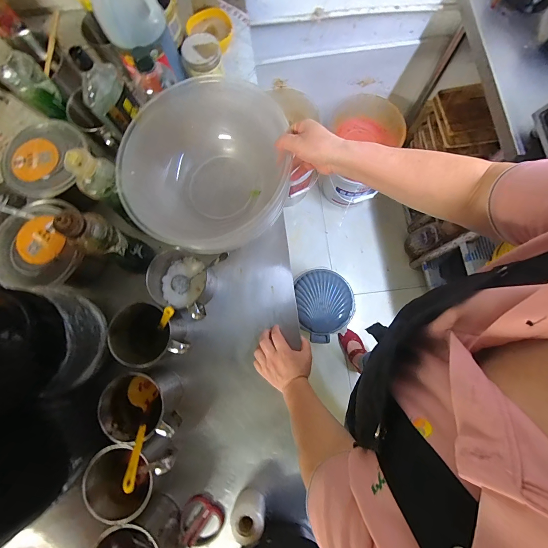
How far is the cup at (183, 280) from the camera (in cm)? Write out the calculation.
Opposite edges: (145, 276), (215, 289)
True span ≈ 14.4 cm
Span in the image = √((215 - 145)² + (289 - 276)²) = 71 px
Focal length ≈ 280 px
Distance from the camera = focal length × true span / span in the image = 280 × 14.4 / 71 = 56.8 cm
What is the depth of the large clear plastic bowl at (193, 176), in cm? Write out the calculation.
Opposite edges: (203, 76), (203, 254)
True span ≈ 33.3 cm
Span in the image = 254 - 76 = 178 px
Distance from the camera = focal length × true span / span in the image = 280 × 33.3 / 178 = 52.4 cm
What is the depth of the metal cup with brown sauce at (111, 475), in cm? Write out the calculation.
Opposite edges: (85, 470), (170, 470)
True span ≈ 14.9 cm
Span in the image = 170 - 85 = 85 px
Distance from the camera = focal length × true span / span in the image = 280 × 14.9 / 85 = 49.1 cm
